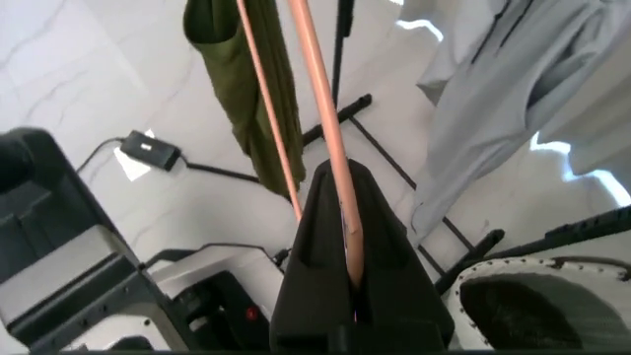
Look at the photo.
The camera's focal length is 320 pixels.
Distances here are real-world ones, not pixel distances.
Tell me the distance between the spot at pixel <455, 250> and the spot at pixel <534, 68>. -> ~90.8 cm
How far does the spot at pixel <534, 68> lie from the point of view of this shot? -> ~34.3 cm
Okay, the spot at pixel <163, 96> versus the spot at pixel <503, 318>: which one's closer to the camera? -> The spot at pixel <503, 318>
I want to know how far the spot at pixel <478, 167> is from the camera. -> ~49.1 cm
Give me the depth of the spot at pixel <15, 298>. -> ~38.3 cm
